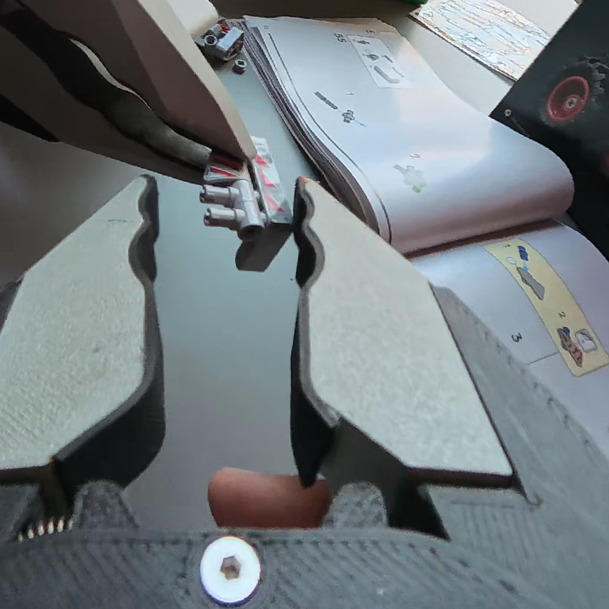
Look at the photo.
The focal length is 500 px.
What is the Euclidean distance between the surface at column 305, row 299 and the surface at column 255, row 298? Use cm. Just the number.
11.7
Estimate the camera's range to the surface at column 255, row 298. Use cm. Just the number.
20.9
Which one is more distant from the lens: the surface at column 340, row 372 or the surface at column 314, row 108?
surface at column 314, row 108
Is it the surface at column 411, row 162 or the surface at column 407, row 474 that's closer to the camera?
surface at column 407, row 474
